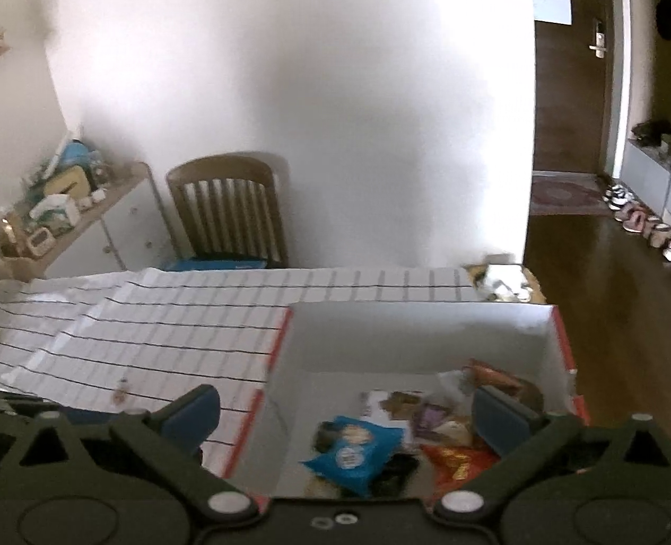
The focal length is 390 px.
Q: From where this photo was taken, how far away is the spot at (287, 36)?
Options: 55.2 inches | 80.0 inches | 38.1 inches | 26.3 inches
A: 38.1 inches
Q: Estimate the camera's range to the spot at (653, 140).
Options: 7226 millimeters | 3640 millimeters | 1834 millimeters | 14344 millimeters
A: 1834 millimeters
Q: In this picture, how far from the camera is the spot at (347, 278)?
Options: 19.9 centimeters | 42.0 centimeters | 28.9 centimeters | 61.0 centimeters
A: 61.0 centimeters
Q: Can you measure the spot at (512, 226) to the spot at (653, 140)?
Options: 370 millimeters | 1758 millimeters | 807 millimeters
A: 1758 millimeters
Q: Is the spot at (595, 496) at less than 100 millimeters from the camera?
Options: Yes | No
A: Yes
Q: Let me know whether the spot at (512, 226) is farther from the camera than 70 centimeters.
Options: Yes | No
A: Yes
